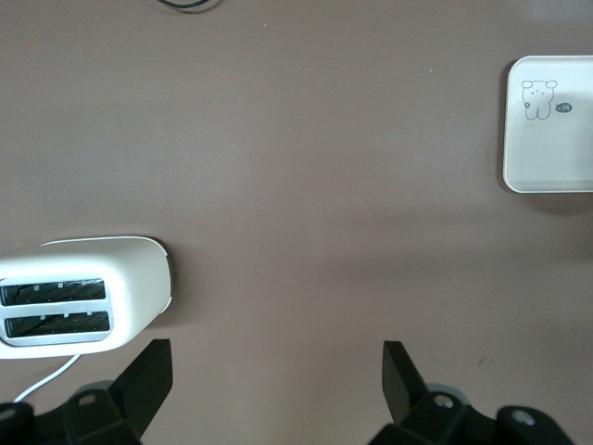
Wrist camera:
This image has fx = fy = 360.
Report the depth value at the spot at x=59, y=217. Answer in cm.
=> 58.2 centimeters.
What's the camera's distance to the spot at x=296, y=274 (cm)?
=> 60.7 centimeters.
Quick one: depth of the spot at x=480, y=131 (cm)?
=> 59.2 centimeters.
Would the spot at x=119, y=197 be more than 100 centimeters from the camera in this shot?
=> No.
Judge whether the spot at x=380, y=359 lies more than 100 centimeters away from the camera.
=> No.
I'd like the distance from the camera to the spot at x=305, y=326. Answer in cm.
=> 61.8 centimeters.
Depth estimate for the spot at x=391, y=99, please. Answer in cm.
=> 58.1 centimeters.
